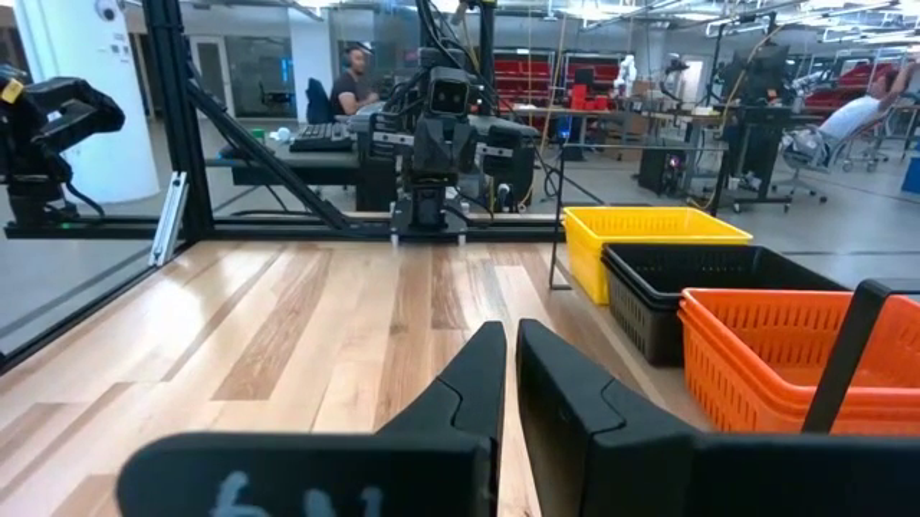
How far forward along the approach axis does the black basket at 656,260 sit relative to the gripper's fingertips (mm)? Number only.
323
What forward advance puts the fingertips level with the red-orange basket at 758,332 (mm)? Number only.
222
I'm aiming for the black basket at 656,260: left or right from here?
right
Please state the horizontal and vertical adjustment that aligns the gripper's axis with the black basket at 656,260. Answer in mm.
right: 172, down: 101
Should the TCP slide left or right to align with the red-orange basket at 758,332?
right
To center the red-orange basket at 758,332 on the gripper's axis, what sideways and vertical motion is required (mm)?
right: 219, down: 124
